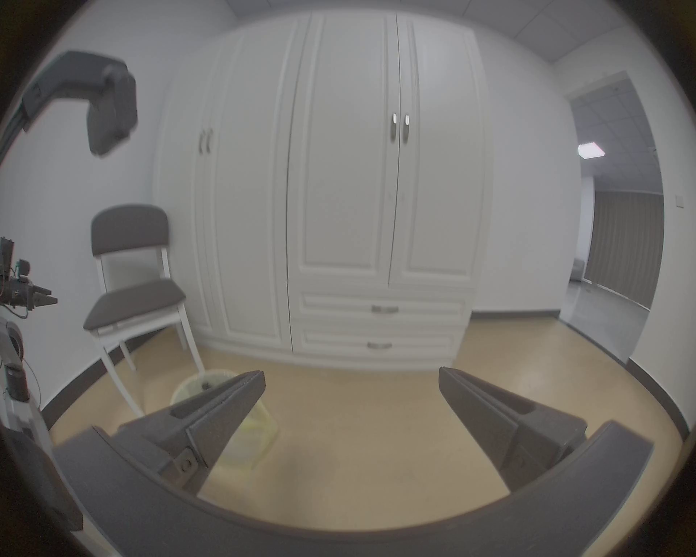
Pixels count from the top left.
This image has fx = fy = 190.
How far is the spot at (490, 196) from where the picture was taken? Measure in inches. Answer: 23.4 in
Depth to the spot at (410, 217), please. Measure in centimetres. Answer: 64.1 cm
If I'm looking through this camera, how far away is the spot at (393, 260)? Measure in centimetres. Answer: 69.2 cm
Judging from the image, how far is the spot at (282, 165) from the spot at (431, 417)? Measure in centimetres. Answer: 110.9 cm
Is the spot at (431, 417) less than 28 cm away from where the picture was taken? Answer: no
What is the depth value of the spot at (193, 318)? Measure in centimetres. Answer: 82.6 cm
